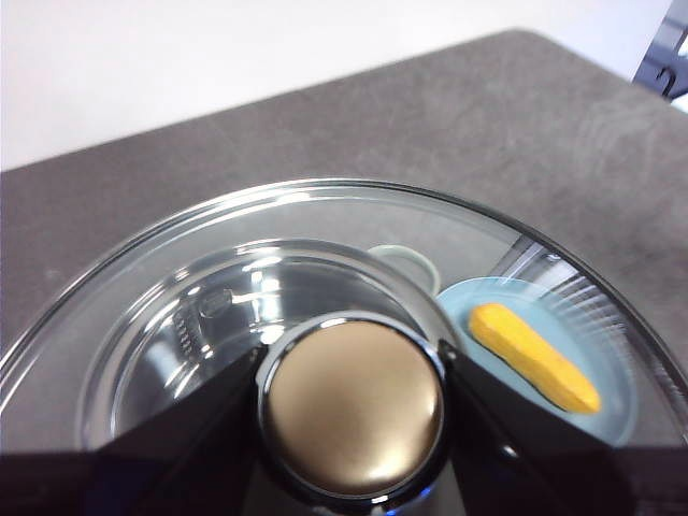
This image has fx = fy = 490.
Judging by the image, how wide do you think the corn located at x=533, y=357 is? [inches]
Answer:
I'd say 1.6 inches.
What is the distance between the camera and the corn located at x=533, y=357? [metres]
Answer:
It's about 0.451 metres away.
